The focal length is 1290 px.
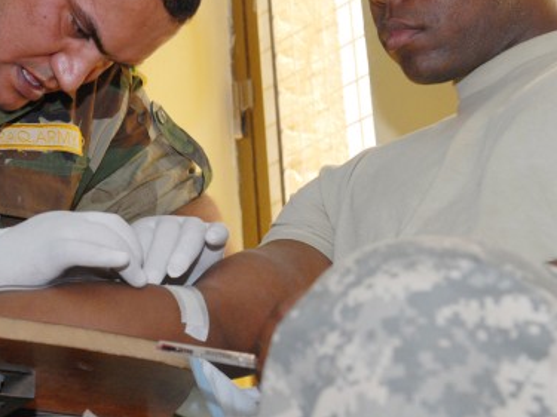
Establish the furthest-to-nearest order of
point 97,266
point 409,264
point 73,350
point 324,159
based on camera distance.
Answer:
point 324,159, point 97,266, point 73,350, point 409,264

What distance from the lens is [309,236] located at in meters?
1.67

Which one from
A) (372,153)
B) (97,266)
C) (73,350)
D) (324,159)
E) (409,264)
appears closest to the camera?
(409,264)

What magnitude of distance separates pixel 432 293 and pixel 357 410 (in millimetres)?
61

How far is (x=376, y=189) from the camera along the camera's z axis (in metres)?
1.62

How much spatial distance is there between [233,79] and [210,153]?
0.24 m

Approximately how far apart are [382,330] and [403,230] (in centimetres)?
93

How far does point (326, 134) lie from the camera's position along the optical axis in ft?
10.5

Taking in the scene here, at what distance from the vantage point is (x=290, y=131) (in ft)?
10.8

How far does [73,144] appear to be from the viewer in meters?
2.01

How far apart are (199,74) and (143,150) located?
134 centimetres

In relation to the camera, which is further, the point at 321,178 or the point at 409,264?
the point at 321,178

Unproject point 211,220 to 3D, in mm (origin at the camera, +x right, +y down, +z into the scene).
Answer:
(-107, 19, 2066)

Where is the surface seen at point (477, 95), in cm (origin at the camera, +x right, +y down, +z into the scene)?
(25, -14, 166)

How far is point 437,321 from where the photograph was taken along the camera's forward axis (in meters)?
0.55

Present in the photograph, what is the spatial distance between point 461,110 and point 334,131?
1.51m

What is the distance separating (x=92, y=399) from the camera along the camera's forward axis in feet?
4.10

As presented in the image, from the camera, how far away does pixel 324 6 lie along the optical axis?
325cm

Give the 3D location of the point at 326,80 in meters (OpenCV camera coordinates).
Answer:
(0.12, -0.32, 3.21)

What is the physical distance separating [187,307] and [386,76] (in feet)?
3.31

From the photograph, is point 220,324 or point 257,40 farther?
point 257,40

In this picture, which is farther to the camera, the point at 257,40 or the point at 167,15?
the point at 257,40

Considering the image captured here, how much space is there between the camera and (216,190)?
3307 millimetres
